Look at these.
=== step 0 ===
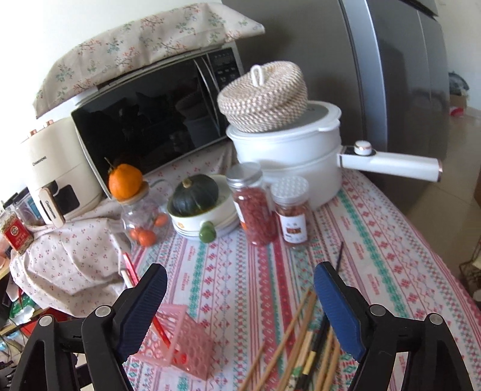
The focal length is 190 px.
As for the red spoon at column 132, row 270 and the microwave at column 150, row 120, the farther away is the microwave.
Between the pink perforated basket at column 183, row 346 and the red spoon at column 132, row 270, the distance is 10.6 cm.
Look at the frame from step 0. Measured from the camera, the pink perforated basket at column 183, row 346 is 20.2 cm away.
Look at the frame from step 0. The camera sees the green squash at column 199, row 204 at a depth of 43.1 cm.
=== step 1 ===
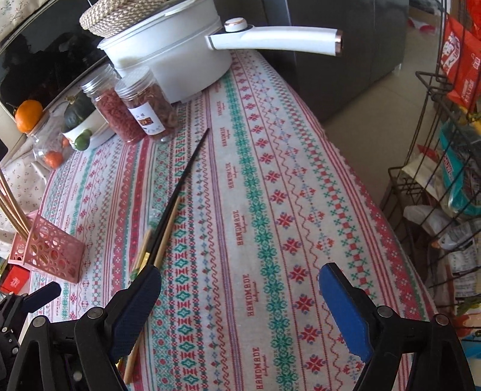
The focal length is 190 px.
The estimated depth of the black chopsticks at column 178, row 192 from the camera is 27.5 cm.
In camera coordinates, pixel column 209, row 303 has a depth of 19.8 cm.
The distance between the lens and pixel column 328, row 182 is 23.0 cm.
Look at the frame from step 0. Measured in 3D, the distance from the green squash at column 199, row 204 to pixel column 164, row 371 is 31.1 cm.
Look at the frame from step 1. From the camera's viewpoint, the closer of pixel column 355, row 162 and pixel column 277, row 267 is pixel column 277, row 267.
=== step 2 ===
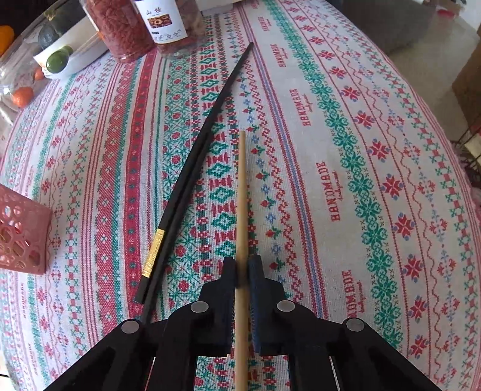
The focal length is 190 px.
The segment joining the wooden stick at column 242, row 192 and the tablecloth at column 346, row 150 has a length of 7.9 cm.
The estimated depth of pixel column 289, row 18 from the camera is 20.1 cm.
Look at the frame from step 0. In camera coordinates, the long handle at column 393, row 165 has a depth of 33.1 cm.
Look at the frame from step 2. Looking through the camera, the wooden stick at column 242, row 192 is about 13.7 cm away.
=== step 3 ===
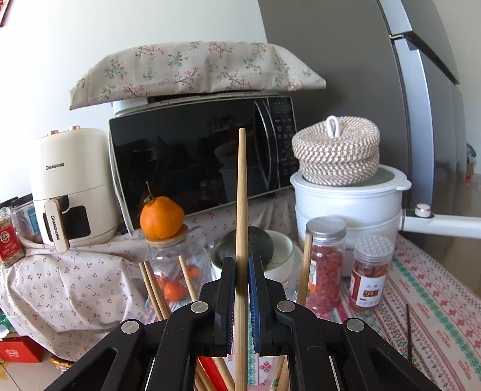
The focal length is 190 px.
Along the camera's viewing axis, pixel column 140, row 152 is 41.3 cm out.
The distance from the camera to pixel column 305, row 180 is 39.8 cm.
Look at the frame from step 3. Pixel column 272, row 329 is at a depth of 7.2 cm.
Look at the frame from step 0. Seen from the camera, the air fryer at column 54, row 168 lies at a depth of 44.4 cm.
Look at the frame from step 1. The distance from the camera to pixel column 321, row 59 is 45.5 cm.
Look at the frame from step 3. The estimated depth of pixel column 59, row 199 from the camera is 37.0 cm.
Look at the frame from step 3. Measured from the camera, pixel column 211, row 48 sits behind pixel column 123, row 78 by 7.1 cm.
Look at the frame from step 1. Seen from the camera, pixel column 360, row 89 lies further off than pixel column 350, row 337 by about 59.2 cm.
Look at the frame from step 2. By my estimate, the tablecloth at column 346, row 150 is 14.0 cm from the camera.
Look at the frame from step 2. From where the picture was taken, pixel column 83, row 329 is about 12.2 cm away.
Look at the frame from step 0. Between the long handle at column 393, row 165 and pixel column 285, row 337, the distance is 34.1 cm.
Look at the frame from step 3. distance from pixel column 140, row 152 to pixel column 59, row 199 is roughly 22.5 cm
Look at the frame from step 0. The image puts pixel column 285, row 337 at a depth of 25.2 cm.
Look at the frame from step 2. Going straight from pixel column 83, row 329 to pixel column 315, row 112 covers 25.3 cm.
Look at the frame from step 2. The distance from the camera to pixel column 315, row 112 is 15.3 cm.
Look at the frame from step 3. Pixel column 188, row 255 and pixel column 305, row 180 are 26.2 cm apart.
